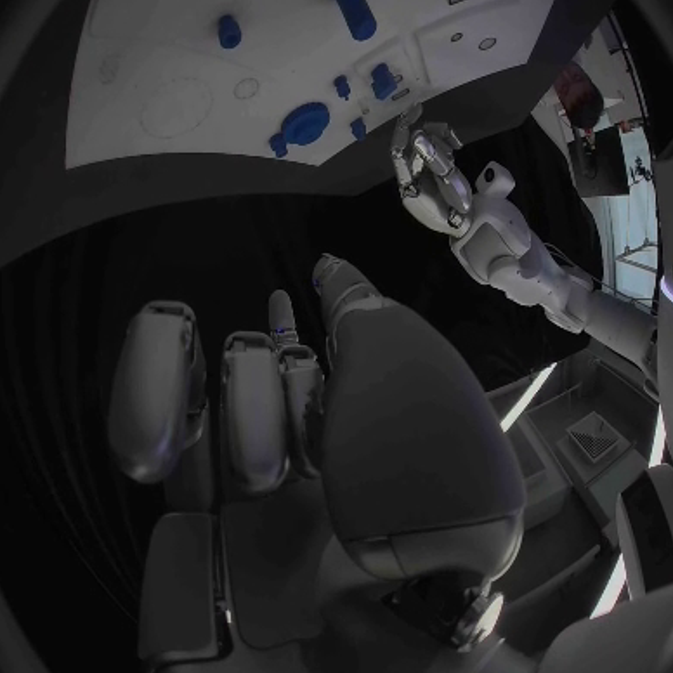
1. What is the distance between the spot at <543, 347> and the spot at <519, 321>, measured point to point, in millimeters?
305 millimeters
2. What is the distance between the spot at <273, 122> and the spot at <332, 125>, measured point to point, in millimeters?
102 millimeters
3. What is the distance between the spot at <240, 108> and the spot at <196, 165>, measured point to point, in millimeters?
90 millimeters
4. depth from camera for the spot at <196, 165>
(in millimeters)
223 millimeters
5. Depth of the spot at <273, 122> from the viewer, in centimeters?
22.1 centimeters
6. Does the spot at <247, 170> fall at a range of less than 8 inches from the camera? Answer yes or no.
No
